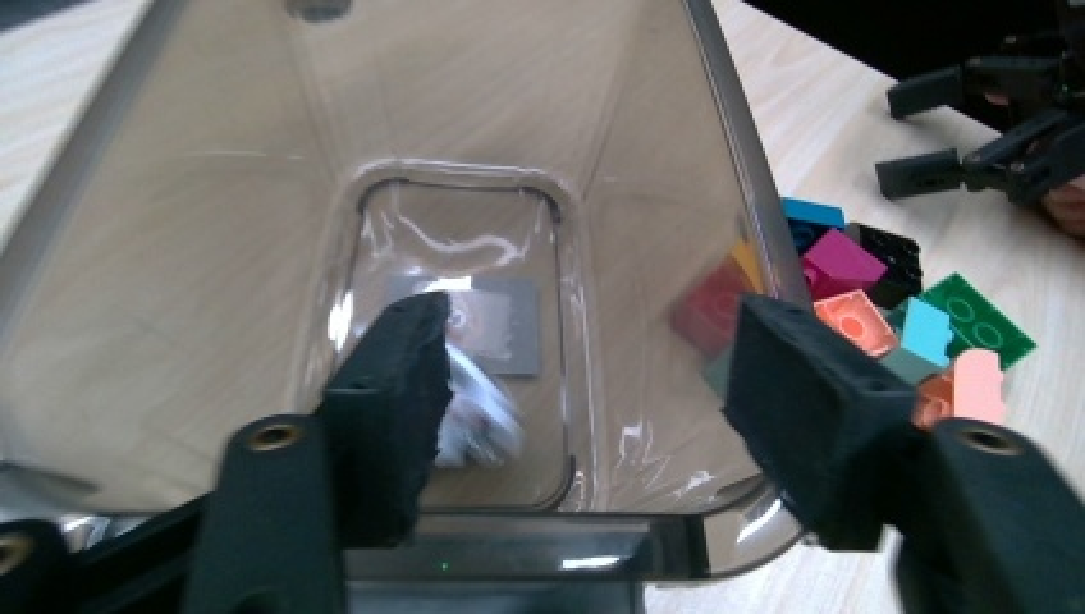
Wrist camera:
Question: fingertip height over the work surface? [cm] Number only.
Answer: 13

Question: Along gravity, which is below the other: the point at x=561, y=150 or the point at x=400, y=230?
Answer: point at x=400, y=230

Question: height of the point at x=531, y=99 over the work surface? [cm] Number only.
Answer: 5

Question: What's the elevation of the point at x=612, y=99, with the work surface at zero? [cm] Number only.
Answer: 6

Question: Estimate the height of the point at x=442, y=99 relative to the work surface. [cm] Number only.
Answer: 4

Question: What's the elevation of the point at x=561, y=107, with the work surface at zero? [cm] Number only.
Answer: 5

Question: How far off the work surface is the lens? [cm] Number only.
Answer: 23

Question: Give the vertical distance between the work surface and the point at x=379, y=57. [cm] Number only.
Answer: 6

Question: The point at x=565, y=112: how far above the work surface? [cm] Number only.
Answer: 4

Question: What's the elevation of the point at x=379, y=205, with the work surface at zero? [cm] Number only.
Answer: 0

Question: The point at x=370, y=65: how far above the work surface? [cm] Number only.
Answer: 6

